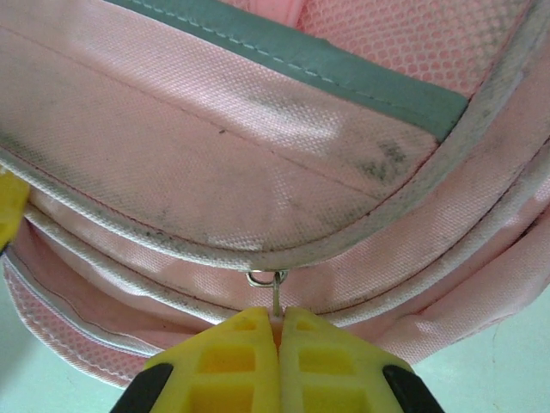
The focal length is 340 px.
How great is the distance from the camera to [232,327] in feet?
0.261

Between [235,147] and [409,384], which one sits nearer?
[409,384]

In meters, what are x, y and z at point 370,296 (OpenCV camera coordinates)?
(0.031, 0.029, 0.108)

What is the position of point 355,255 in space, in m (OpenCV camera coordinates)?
(0.026, 0.016, 0.107)

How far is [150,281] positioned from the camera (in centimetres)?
12.5

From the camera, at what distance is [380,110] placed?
91 millimetres

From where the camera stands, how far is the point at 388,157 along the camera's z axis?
9.2cm

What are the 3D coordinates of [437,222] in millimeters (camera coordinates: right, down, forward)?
(49, 5, 99)

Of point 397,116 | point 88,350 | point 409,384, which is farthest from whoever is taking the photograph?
point 88,350

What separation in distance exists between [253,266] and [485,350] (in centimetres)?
15.9

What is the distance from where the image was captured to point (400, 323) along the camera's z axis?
11.7 centimetres

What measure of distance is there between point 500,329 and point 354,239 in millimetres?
143

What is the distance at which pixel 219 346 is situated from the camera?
72 millimetres

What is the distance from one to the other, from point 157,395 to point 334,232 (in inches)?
2.36

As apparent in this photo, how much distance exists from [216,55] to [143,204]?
5.1 centimetres

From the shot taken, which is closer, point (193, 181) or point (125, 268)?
point (193, 181)

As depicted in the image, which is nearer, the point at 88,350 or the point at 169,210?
the point at 169,210

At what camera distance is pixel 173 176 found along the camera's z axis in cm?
10.6

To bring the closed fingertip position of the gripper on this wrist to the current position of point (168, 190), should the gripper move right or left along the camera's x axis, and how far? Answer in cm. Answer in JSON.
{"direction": "left", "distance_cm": 3.4}

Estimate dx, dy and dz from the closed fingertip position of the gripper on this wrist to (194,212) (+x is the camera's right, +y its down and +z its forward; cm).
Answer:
(-2.6, -3.2, 1.0)

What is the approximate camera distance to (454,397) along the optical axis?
0.187 metres

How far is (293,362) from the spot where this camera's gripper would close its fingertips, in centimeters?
2.9

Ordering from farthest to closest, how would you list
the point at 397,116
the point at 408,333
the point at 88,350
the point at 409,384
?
the point at 88,350 → the point at 408,333 → the point at 397,116 → the point at 409,384

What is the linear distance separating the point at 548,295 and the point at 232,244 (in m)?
0.173

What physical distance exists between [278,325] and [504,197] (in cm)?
7.3

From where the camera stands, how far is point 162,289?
0.124m

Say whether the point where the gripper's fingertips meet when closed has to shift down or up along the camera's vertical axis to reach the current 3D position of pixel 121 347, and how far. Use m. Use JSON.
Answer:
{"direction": "down", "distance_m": 0.024}
